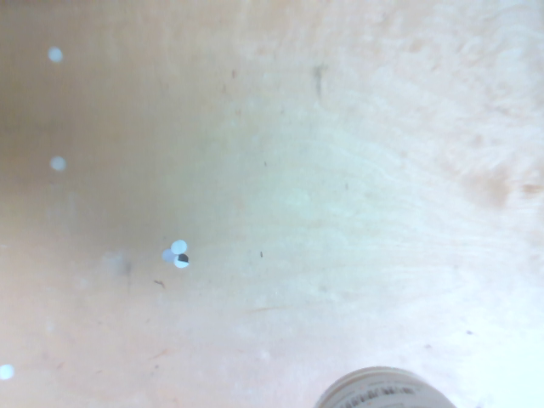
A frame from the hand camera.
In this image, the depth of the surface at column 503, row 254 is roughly 29.8 cm.
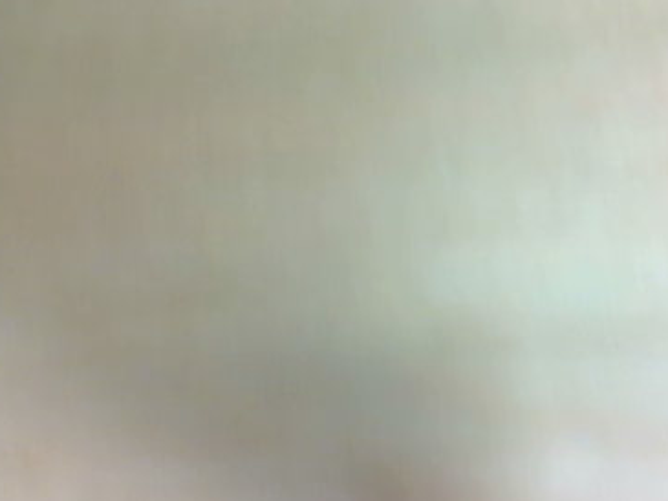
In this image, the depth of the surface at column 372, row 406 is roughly 38.6 cm.
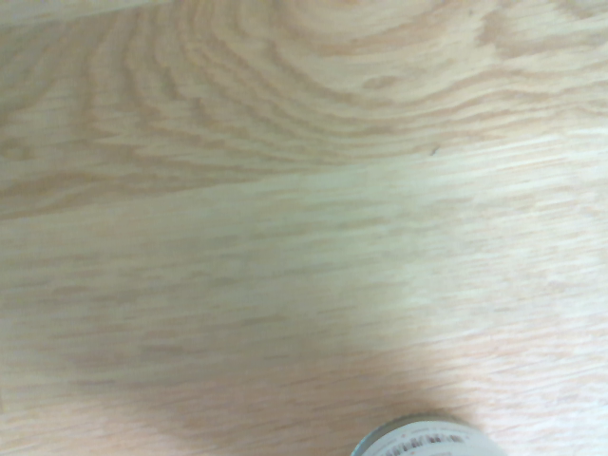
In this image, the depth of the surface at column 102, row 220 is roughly 16.7 cm.
